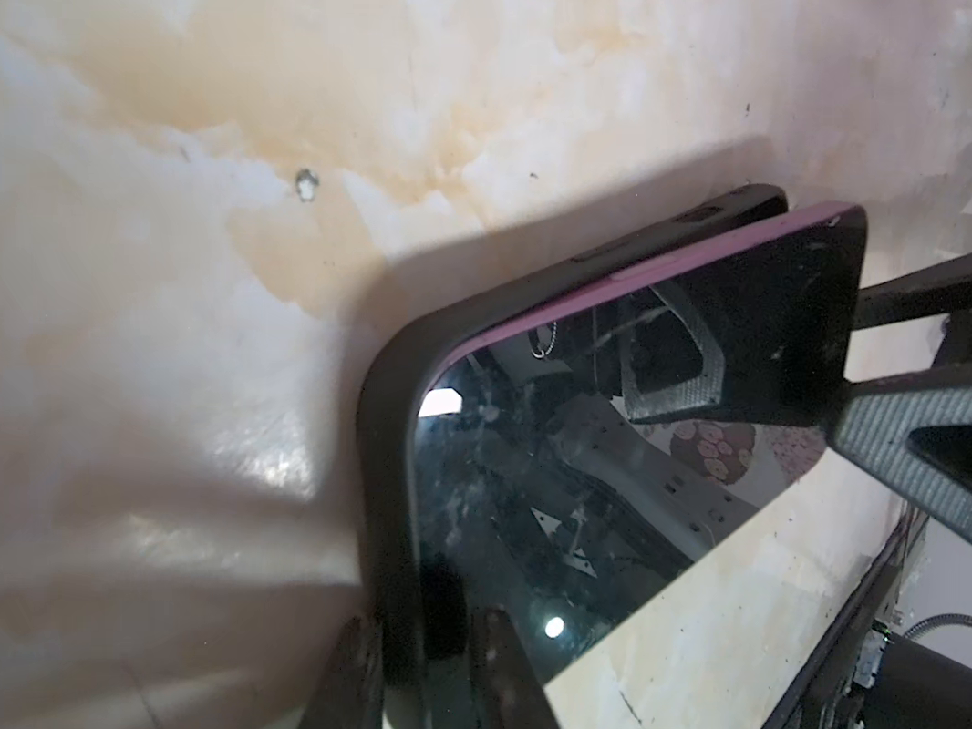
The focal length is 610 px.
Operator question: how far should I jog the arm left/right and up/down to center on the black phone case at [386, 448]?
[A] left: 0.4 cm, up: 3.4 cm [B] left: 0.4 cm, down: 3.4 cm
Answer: [A]
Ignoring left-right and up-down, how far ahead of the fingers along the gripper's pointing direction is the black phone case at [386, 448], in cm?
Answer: 0.5 cm.
